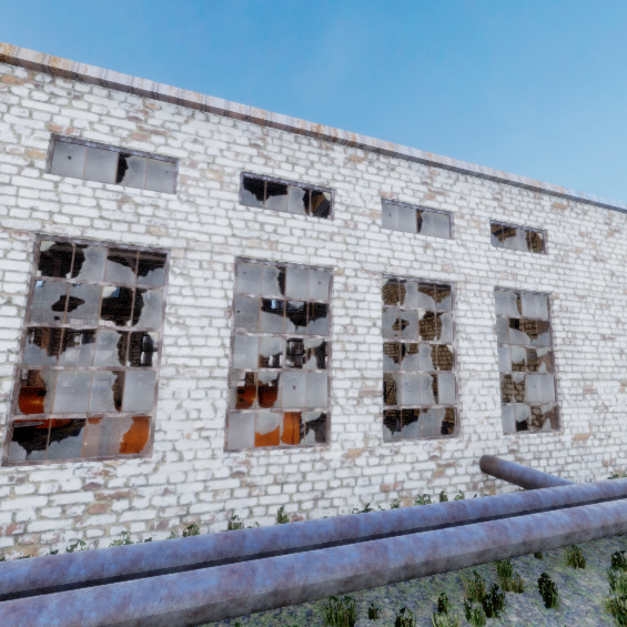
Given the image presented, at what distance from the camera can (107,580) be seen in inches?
202

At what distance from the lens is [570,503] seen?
7881 mm

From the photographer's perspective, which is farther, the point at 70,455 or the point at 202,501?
the point at 70,455

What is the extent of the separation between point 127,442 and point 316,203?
35.9 ft

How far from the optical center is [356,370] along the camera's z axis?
1041cm

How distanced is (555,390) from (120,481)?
1417cm

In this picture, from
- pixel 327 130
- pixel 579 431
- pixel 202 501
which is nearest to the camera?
pixel 202 501

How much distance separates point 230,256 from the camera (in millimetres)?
9705

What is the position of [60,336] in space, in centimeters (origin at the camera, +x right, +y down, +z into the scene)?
(-1658, 149, 2404)

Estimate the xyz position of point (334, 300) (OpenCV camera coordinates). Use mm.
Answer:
(644, -409, 10477)

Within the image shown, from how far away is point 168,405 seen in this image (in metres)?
8.78

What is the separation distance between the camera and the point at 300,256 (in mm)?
10320

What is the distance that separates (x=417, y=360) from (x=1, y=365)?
64.3 feet

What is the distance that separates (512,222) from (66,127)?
1431 cm

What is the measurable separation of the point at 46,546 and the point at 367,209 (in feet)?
37.9

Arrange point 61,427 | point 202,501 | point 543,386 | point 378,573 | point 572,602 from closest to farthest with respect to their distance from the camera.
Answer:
point 378,573, point 572,602, point 202,501, point 543,386, point 61,427

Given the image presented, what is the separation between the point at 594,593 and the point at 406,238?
30.9 ft

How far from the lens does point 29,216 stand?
8.40m

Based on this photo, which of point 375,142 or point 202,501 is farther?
point 375,142

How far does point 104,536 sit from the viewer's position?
8.08m

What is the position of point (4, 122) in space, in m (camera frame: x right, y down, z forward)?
(-7.19, -4.47, 8.49)

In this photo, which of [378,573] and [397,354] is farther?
[397,354]

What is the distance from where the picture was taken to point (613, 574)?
699 centimetres
